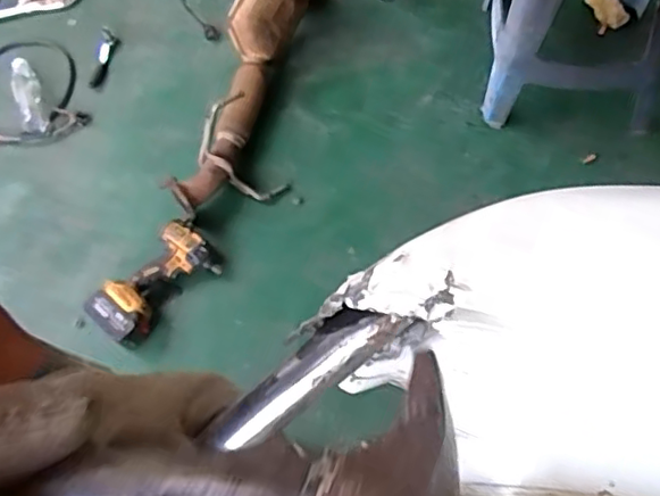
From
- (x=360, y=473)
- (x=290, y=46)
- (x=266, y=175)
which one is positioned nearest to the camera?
(x=360, y=473)

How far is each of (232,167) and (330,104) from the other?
0.893 feet

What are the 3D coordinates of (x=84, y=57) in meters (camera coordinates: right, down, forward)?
(-0.588, -0.464, 1.654)

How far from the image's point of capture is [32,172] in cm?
157.5

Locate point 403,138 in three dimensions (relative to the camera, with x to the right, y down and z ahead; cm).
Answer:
(16.7, -24.8, 147.9)

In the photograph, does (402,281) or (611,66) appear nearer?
(402,281)

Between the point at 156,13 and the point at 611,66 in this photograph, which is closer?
the point at 611,66

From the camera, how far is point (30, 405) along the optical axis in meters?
0.200

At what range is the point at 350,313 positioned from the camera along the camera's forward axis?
0.847 ft

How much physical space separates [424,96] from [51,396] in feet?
4.549

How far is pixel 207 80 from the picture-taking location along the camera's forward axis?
158.9cm

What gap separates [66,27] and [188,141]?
1.629 feet

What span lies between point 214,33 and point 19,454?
156.5 centimetres

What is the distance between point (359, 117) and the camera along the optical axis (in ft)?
4.937

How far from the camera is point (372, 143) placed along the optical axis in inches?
58.37

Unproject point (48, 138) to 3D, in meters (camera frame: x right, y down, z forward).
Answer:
(-0.628, -0.250, 1.556)

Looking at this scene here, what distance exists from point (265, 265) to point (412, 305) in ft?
4.009

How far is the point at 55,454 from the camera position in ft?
0.659

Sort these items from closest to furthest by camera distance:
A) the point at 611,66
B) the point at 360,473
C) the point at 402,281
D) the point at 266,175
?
the point at 360,473 → the point at 402,281 → the point at 611,66 → the point at 266,175

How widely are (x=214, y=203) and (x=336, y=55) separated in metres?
0.466

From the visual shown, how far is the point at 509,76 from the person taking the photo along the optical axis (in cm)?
131.8

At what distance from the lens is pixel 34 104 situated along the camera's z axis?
1598 mm
